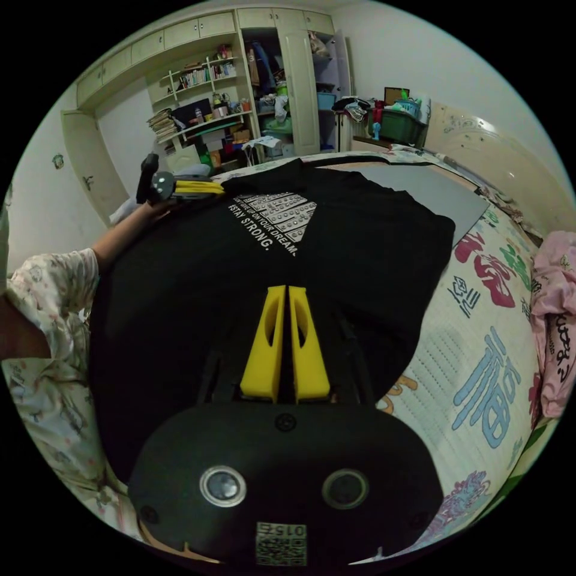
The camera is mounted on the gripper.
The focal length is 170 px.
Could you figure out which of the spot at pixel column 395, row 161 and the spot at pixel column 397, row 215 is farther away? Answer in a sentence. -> The spot at pixel column 395, row 161 is the farther one.
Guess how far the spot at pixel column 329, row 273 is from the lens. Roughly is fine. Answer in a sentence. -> It's 24 cm away.
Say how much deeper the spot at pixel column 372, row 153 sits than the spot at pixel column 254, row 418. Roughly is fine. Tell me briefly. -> 89 cm farther.
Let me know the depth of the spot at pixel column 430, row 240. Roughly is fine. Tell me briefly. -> Close to 26 cm.
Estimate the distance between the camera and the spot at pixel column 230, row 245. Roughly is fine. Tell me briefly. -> 32 cm.
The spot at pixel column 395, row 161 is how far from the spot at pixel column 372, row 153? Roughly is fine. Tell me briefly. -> approx 27 cm
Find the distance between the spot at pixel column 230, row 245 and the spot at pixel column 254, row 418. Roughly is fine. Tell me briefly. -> ~32 cm
